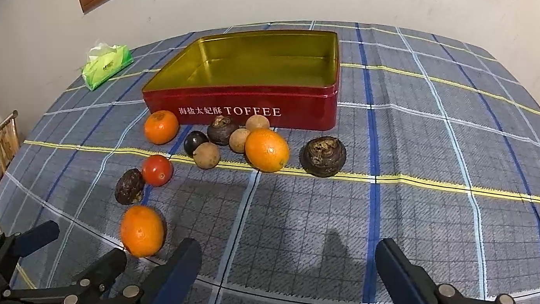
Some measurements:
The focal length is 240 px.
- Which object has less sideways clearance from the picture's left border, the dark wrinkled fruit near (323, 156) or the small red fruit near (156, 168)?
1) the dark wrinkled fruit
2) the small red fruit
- 2) the small red fruit
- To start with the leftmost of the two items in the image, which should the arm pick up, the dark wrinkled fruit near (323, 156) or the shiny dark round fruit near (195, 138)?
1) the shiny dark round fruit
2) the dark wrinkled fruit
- 1) the shiny dark round fruit
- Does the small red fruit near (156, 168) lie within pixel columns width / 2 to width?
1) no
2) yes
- 1) no
